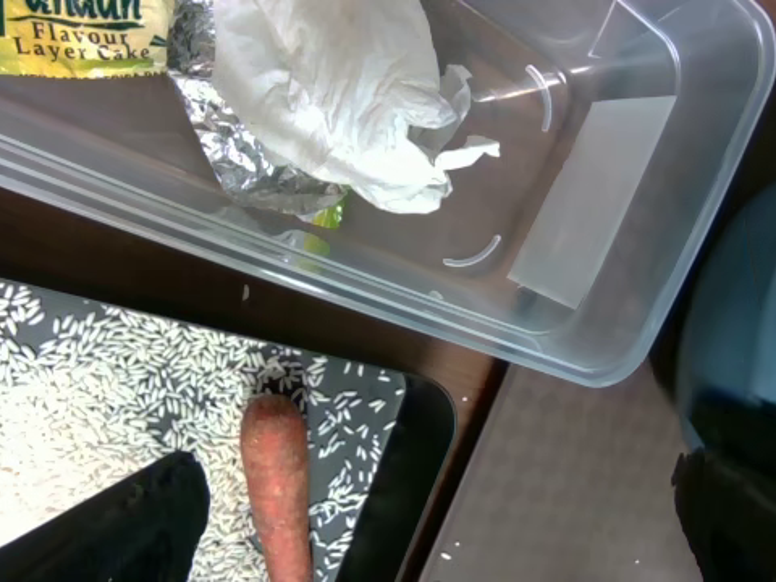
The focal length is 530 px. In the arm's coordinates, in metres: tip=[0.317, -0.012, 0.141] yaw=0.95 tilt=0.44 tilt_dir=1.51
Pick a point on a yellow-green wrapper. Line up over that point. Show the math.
Yellow-green wrapper: pixel (68, 39)
Going straight down, the gripper lands at: (308, 294)
Gap right in the picture ≈ -0.076 m
Gap up in the picture ≈ 0.094 m
Picture right, in the arm's axes = (cos(yaw), sin(yaw)) = (cos(0.95), sin(0.95)) = (0.582, 0.813)
Picture up, in the arm's axes = (-sin(yaw), cos(yaw)) = (-0.813, 0.582)
Move = gap right × picture right + gap up × picture up = -0.076 × (0.582, 0.813) + 0.094 × (-0.813, 0.582) = (-0.121, -0.007) m
Goal = tip + move = (0.317, -0.012) + (-0.121, -0.007) = (0.196, -0.019) m
Distance to move = √((-0.121)² + (-0.007)²) = 0.121 m
Lined up before moving (within 0.02 m)? 0.121 ≥ 0.02, so no
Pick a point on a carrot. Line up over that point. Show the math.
Carrot: pixel (274, 434)
Going straight down, the gripper lands at: (308, 294)
Gap right in the picture ≈ -0.020 m
Gap up in the picture ≈ -0.050 m
Picture right, in the arm's axes = (cos(yaw), sin(yaw)) = (cos(0.95), sin(0.95)) = (0.582, 0.813)
Picture up, in the arm's axes = (-sin(yaw), cos(yaw)) = (-0.813, 0.582)
Move = gap right × picture right + gap up × picture up = -0.020 × (0.582, 0.813) + (-0.050) × (-0.813, 0.582) = (0.029, -0.045) m
Goal = tip + move = (0.317, -0.012) + (0.029, -0.045) = (0.346, -0.057) m
Distance to move = √(0.029² + (-0.045)²) = 0.054 m
Lined up before moving (within 0.02 m)? 0.054 ≥ 0.02, so no
